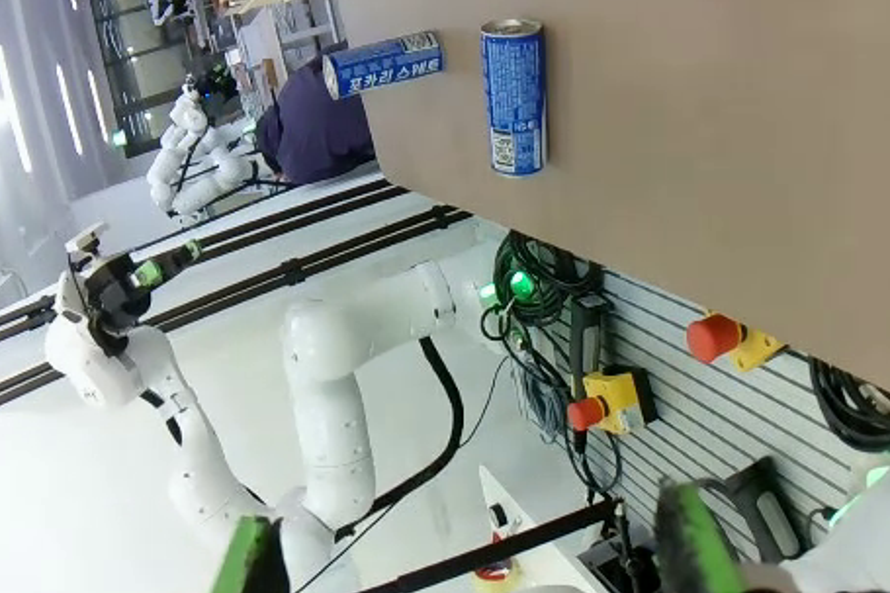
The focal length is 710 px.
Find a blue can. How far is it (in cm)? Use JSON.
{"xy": [511, 40], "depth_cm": 54.7}
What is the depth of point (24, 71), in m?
4.541
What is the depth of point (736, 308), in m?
0.465
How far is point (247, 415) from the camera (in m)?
1.717
